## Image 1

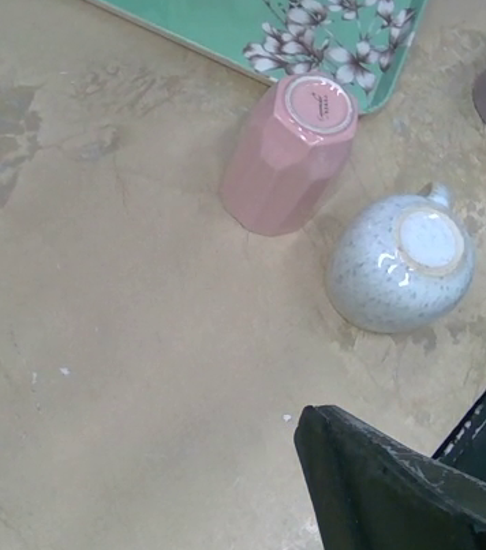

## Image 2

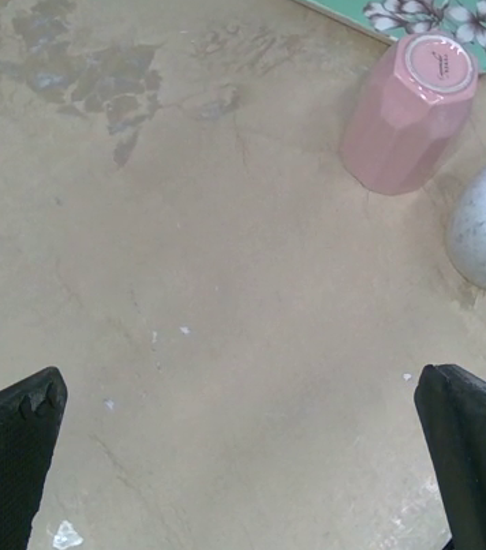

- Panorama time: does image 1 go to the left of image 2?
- no
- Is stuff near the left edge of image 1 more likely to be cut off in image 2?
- no
